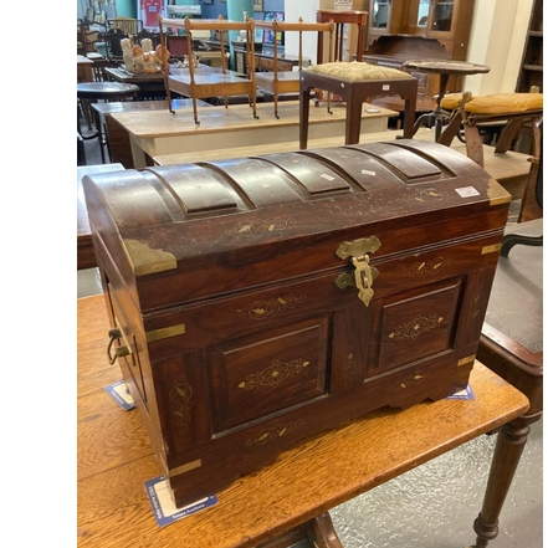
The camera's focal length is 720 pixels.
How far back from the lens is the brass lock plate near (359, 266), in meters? Roughly 1.333 meters.
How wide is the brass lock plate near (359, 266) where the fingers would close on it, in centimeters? Close to 6.7 centimeters.
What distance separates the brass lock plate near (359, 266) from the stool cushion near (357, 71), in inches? Roughly 66.6 inches in a straight line.
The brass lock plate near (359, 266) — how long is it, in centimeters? Around 12.3 centimeters long.
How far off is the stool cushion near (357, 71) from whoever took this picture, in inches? Estimated at 110.0 inches.
